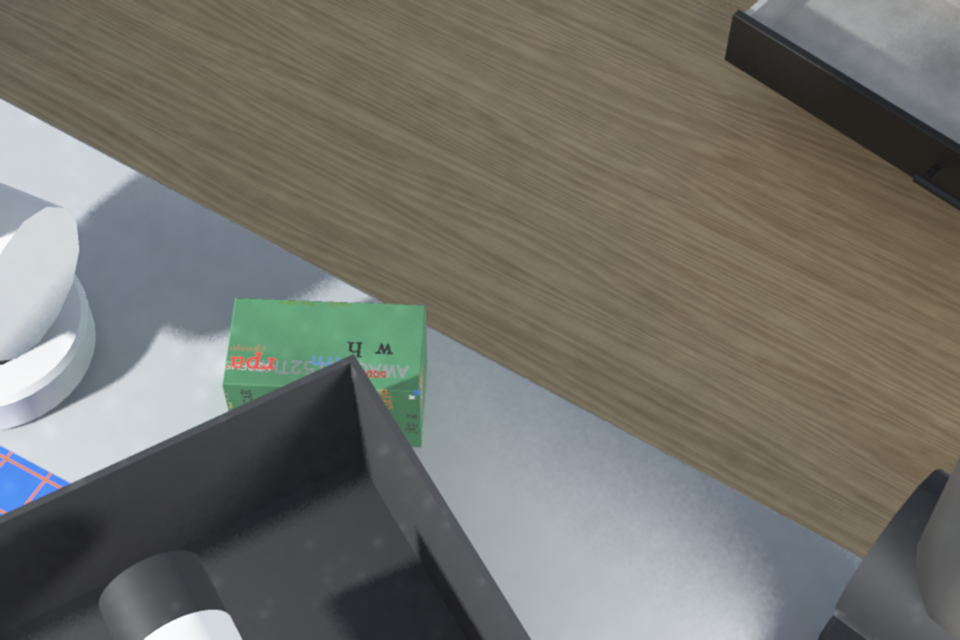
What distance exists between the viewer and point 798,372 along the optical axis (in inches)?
74.45

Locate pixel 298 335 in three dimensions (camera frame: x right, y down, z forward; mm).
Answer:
(-113, 10, 1039)

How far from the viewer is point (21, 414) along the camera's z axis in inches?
42.05

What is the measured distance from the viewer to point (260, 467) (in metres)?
1.006

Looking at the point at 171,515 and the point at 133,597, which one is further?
the point at 171,515

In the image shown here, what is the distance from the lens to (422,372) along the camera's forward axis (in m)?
1.048

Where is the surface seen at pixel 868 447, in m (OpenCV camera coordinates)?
(0.429, 0.141, 1.837)

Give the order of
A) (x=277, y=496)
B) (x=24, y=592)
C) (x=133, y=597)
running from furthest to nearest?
(x=277, y=496) → (x=24, y=592) → (x=133, y=597)

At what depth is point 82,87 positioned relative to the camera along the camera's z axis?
2.123m

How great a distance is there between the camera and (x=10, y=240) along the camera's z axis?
3.183ft

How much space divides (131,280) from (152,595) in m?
0.327

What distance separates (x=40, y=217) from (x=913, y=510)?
1.737 feet

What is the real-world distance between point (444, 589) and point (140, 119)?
1243 millimetres

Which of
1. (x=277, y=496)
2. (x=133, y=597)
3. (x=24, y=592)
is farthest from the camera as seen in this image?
(x=277, y=496)

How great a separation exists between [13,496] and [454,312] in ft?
3.045

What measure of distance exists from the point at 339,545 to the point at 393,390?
10.4 centimetres

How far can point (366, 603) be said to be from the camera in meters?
1.010

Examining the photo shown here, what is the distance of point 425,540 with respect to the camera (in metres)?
0.985

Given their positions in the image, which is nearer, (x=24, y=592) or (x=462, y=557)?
(x=462, y=557)

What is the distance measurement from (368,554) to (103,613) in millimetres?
188

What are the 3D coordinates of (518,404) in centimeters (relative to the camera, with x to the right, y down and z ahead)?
(2.5, 5.6, 109.4)

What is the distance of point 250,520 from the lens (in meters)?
1.041
